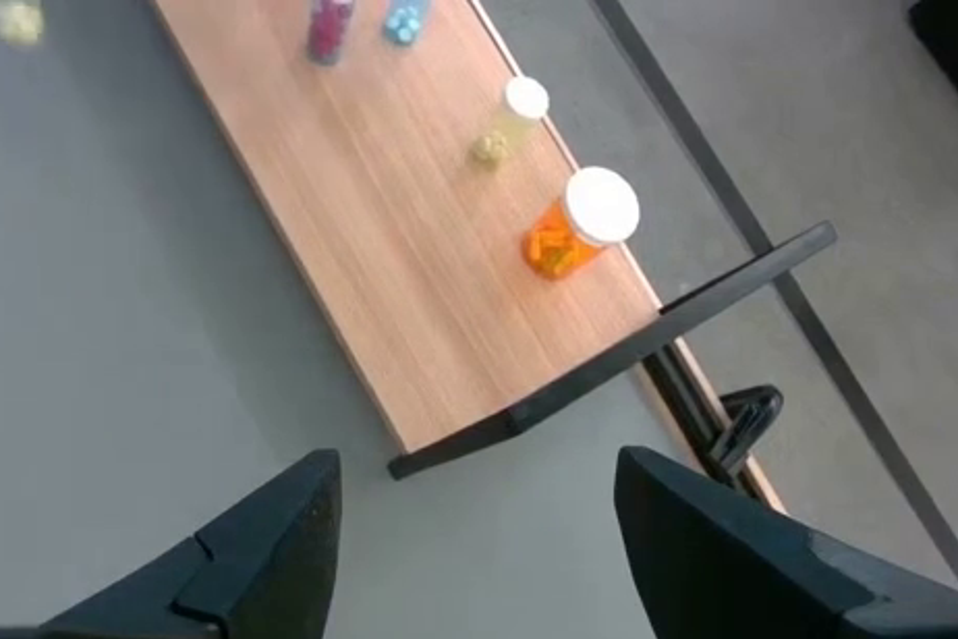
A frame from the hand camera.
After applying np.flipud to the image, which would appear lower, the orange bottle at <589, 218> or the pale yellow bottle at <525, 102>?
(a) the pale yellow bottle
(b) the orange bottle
a
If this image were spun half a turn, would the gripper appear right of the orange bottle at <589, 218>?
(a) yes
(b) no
a
